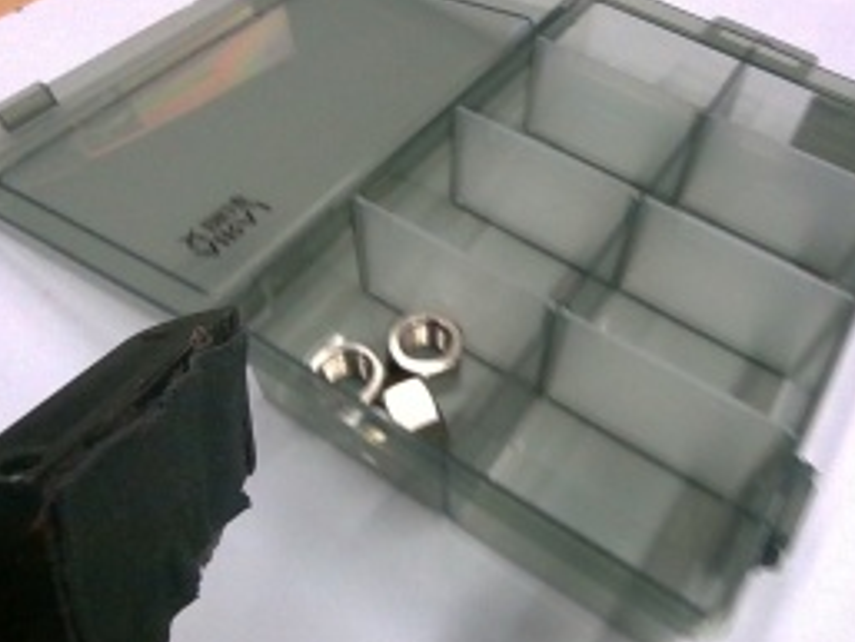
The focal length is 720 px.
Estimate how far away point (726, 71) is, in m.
0.262
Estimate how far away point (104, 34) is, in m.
0.292
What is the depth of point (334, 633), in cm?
17.0
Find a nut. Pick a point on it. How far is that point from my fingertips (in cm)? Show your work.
Where the fingertips would meet: pixel (573, 367), depth ≈ 11.4 cm
Nut: pixel (427, 337), depth ≈ 21.2 cm
Ahead = object depth − fingertip depth = 21.2 − 11.4 = 9.8 cm
Right of the fingertips ≈ -3.4 cm
Down from the fingertips ≈ -0.2 cm
Total distance = √(ahead² + right² + down²) = √(9.8² + (-3.4)² + (-0.2)²) = 10.4 cm
